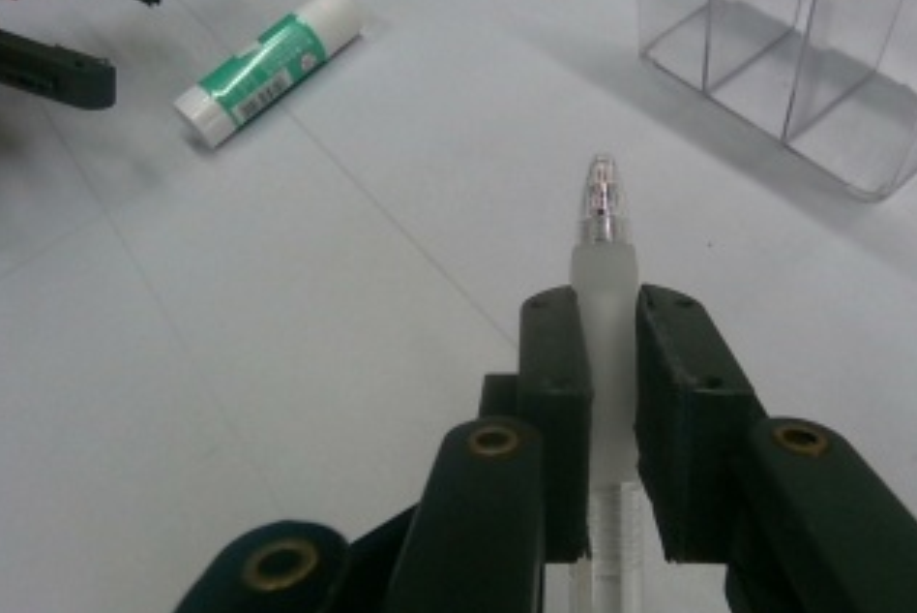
the green-and-white glue stick seen at column 268, row 65 size along longest axis: 97 millimeters.
distance camera to the green-and-white glue stick seen at column 268, row 65: 289 millimeters.
